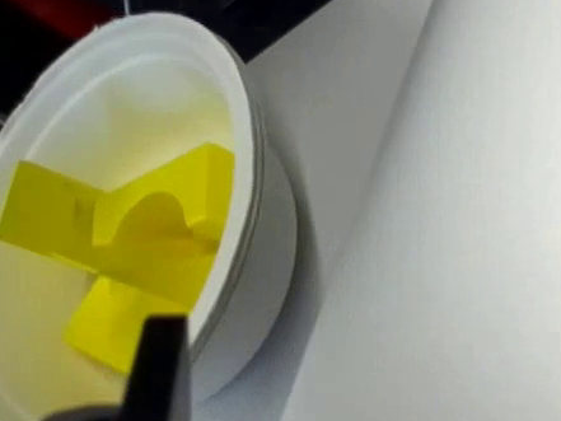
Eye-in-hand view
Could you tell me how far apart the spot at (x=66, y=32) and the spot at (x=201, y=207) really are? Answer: 18.1 cm
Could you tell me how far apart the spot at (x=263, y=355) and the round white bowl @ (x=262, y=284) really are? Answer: 4.2 cm
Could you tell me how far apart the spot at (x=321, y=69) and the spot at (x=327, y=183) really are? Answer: 4.8 cm
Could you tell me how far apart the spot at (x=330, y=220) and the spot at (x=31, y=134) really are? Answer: 12.3 cm
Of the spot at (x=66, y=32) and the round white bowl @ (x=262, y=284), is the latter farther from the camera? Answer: no
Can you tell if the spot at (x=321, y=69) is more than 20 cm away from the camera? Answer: yes
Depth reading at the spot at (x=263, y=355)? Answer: 30.9 cm
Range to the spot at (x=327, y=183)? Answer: 31.9 cm
